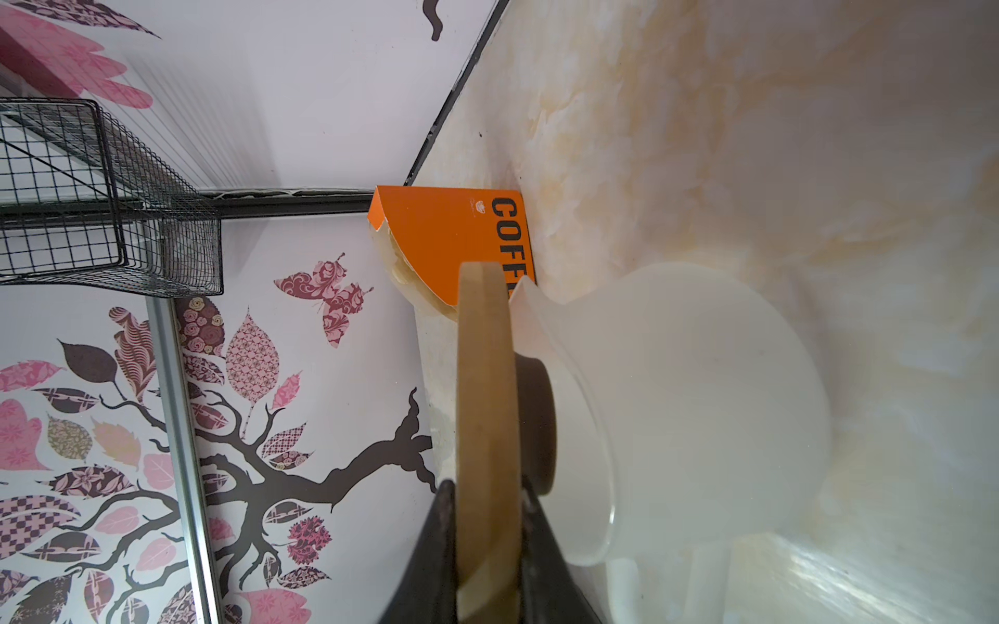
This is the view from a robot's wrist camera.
In this image, the orange box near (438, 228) sits on the gripper's left.
Along the tool axis, the orange box sits beyond the tool tip by 6.9 inches.
To bring the jaws onto the orange box vertically in the wrist view, the gripper should travel 0.7 inches up.
